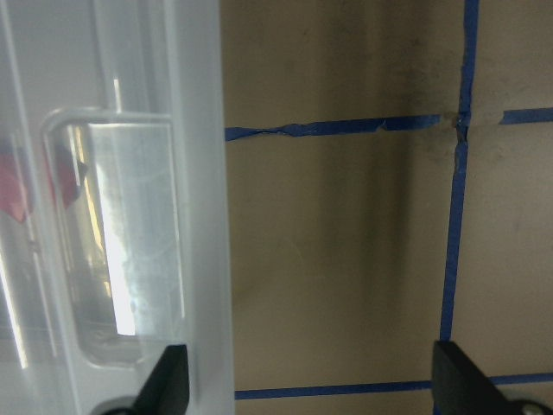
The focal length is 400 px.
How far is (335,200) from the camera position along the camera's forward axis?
12.39 inches

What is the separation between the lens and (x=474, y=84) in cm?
28.9

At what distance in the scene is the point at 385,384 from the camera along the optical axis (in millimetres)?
369

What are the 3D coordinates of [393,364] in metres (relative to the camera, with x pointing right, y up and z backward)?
(0.101, -0.145, -0.362)

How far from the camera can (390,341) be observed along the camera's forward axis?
1.163ft

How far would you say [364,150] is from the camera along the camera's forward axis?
0.303 meters

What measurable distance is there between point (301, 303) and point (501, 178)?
0.189 metres

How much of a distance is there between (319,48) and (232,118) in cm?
7.9

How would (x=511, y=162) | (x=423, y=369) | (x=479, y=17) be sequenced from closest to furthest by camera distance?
(x=479, y=17) < (x=511, y=162) < (x=423, y=369)

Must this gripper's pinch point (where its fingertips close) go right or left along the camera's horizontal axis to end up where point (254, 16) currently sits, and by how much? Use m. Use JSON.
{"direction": "left", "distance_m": 0.030}

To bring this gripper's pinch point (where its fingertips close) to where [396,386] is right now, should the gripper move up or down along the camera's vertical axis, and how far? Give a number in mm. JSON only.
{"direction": "down", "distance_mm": 108}

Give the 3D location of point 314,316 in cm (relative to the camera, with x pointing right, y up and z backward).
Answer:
(2.9, -9.7, -34.6)

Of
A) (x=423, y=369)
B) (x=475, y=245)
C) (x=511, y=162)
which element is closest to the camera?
(x=511, y=162)

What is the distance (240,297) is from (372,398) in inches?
6.33

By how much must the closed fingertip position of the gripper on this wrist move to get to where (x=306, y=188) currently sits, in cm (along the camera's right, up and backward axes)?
(0.8, 7.3, -15.2)

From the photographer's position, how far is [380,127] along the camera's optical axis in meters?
0.298

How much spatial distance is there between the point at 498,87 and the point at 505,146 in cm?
4.5

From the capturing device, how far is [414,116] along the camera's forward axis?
0.296 metres

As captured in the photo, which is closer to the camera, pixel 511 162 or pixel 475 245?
pixel 511 162

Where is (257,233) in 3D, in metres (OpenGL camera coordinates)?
(-0.019, -0.023, -0.322)

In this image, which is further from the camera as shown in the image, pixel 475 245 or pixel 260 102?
pixel 475 245

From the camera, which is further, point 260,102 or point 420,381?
point 420,381

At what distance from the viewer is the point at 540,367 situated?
36.5 centimetres

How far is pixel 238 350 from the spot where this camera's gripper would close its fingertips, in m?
0.213

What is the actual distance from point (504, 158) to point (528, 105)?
0.135 ft

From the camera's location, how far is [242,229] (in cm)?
32.1

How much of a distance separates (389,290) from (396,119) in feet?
0.469
